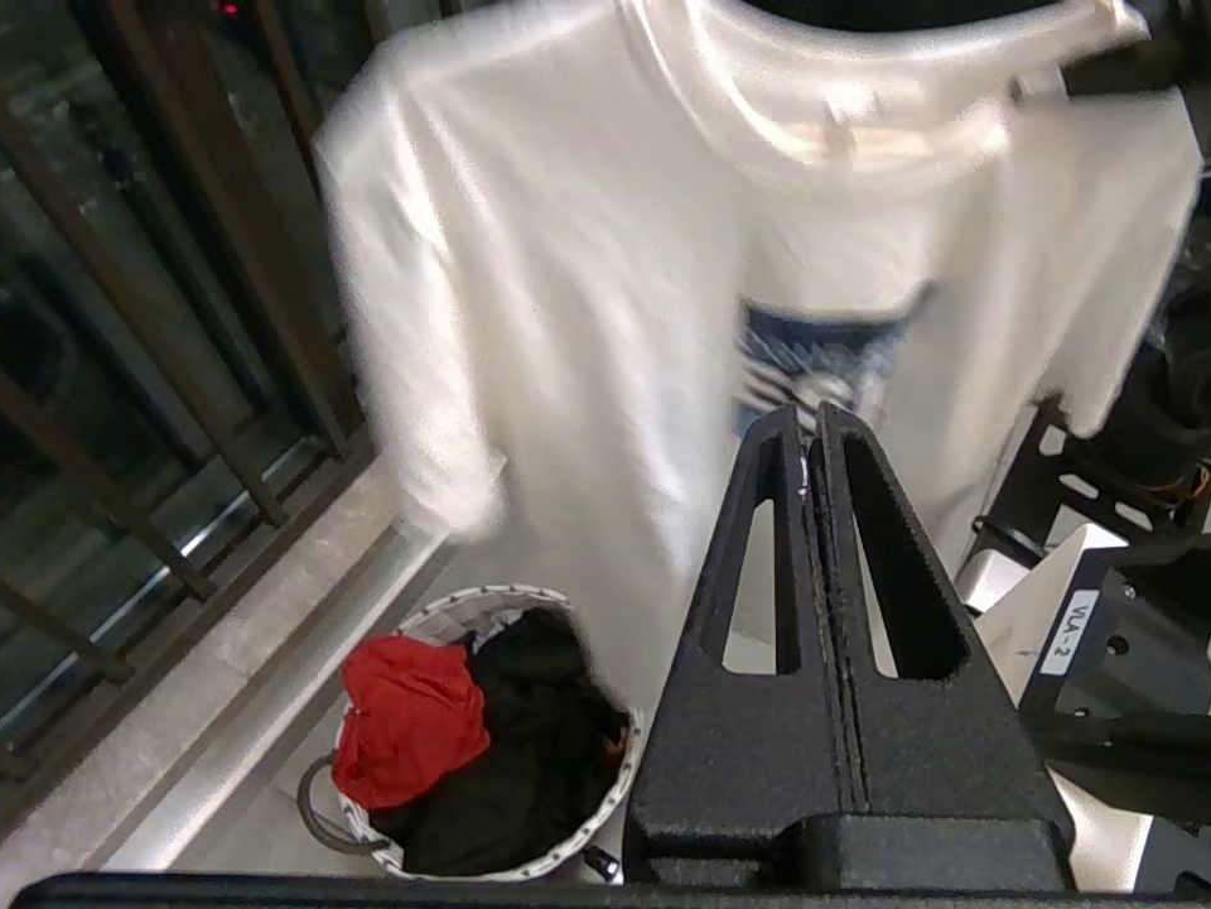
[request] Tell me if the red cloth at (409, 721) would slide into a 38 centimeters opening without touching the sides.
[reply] Yes.
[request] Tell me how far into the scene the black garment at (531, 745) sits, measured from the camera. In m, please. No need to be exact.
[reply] 1.00 meters.
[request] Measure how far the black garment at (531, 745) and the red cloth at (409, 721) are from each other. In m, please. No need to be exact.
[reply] 0.15 meters.
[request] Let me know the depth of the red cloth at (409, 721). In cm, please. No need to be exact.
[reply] 95 centimeters.
